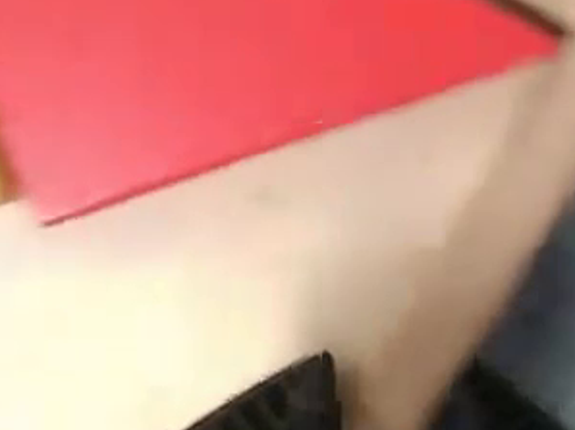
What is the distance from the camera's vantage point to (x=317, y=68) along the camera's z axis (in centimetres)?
11.0

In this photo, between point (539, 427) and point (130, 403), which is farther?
point (130, 403)

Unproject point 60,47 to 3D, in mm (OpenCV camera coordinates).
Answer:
(-28, -21, 114)

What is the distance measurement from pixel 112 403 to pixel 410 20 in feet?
0.22

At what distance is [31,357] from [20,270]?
12 mm

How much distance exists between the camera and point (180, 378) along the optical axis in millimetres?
123

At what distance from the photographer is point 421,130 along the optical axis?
0.11 metres

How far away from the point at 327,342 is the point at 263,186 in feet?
0.08

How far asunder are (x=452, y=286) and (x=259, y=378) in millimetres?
30

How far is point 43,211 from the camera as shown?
0.12 meters

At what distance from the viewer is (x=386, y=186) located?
0.12 meters

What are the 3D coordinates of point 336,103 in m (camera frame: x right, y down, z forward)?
(0.006, -0.014, 0.111)

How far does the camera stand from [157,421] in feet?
0.41

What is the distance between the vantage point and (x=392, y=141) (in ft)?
0.37

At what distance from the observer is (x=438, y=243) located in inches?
4.54

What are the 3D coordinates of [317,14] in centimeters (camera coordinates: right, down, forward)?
(0.4, -2.5, 10.9)

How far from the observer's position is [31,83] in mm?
115
